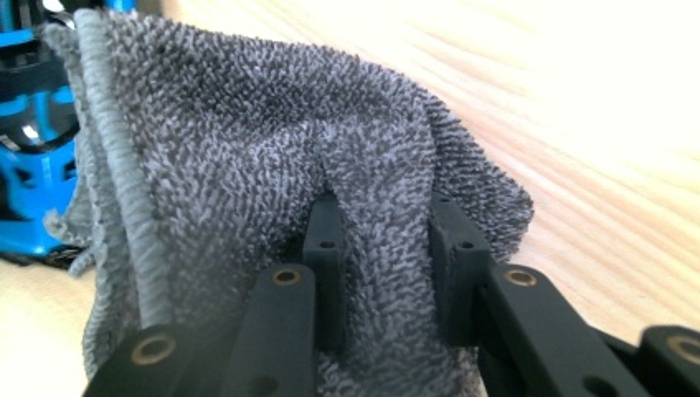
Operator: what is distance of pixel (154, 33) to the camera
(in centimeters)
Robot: 7.6 centimeters
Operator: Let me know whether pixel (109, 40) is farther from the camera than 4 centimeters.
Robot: yes
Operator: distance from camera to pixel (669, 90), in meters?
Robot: 0.141 meters
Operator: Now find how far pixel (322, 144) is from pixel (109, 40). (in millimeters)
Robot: 49 millimeters
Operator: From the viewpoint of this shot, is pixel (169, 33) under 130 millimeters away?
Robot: yes
